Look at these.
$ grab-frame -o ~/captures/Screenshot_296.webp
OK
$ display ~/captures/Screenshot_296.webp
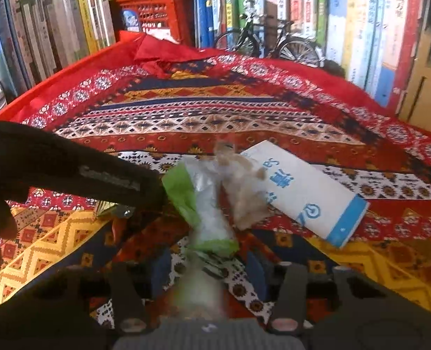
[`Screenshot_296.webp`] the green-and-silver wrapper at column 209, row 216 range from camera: 15.1 centimetres.
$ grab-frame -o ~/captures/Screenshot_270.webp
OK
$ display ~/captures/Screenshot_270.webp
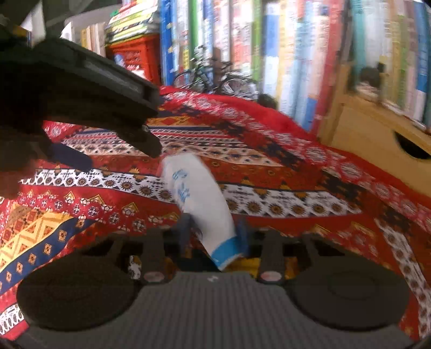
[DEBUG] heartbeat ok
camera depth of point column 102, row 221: 17.7 centimetres.
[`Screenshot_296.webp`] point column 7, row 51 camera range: 32.1 centimetres.
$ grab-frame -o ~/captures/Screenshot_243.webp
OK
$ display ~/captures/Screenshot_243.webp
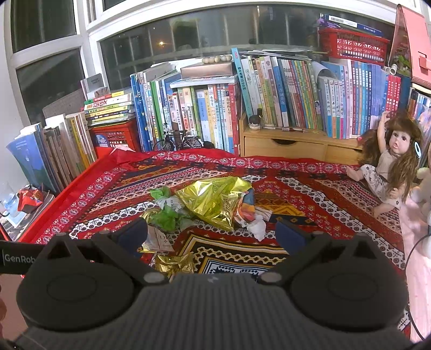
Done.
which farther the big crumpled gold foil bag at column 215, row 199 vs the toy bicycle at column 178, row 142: The toy bicycle.
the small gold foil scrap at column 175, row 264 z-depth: 31.4 centimetres.
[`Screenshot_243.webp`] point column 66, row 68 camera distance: 66.1 centimetres.
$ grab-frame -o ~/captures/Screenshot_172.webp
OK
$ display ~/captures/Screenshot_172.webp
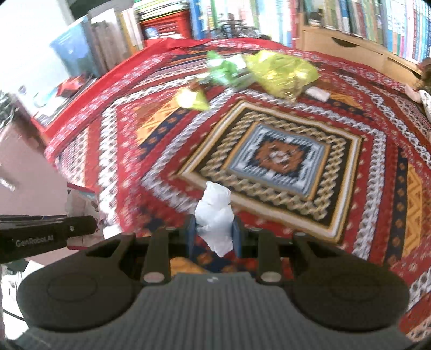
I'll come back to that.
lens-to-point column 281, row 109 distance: 33.0 centimetres.
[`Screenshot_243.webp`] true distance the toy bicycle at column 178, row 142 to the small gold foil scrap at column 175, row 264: 45.2 centimetres.
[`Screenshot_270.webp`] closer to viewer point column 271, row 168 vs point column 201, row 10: Point column 271, row 168.
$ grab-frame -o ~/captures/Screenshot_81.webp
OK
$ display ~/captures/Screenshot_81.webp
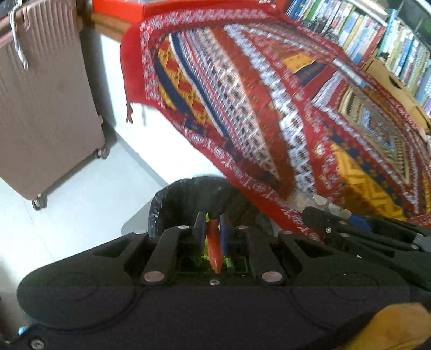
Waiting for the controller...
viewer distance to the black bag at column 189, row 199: 50.7 centimetres.
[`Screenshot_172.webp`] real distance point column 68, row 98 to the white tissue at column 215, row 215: 61.8 centimetres.
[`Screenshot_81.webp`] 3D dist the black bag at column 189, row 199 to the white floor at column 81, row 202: 58.6 centimetres.
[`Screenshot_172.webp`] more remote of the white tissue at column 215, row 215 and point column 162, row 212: Point column 162, row 212.
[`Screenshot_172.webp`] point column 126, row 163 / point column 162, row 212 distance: 12.4 centimetres.
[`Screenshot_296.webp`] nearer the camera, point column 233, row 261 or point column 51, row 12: Point column 233, row 261.
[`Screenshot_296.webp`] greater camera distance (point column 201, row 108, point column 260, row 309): Point column 201, row 108.
